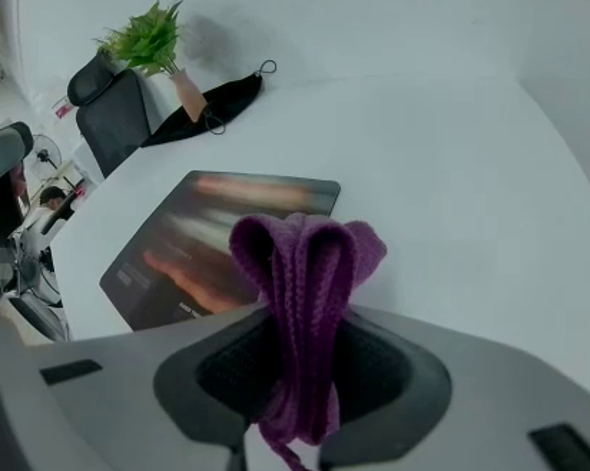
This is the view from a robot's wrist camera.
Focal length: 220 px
Do you think the cloth @ x=305, y=256 or the point at x=305, y=65 is closer to the camera?

The cloth @ x=305, y=256 is nearer the lens.

Please report the distance between the lens and the point at x=168, y=225. Use inches. Round it.

Its depth is about 10 inches.

Work out how far the point at x=387, y=205 is from the camera's viewpoint. Use inches. Round it.

Approximately 7 inches.

